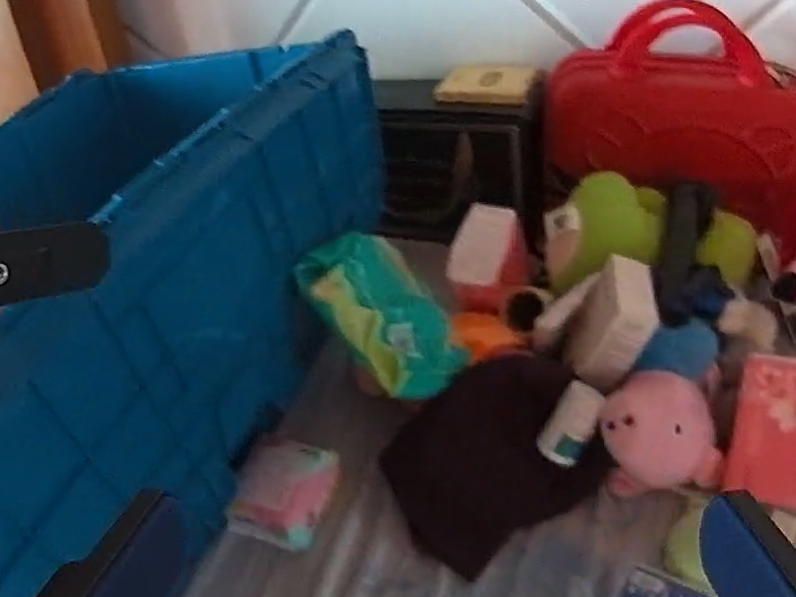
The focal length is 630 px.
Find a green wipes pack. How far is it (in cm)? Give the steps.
Location: (383, 315)
Edge pixels: (327, 244), (442, 388)
Size in the image = sqrt((442 - 327)^2 + (388 - 244)^2) = 184 px
Real size: about 14.8 cm
Depth = focal length * real size / size in the image = 630 * 14.8 / 184 = 50.7 cm
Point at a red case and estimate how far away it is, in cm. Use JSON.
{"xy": [682, 117], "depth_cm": 56.0}
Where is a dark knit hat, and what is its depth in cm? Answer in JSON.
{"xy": [489, 462], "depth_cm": 47.4}
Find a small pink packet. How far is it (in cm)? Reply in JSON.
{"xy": [286, 492], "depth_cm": 48.1}
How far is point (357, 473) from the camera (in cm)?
53.7
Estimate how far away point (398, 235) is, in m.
0.777
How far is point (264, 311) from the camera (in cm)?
45.6
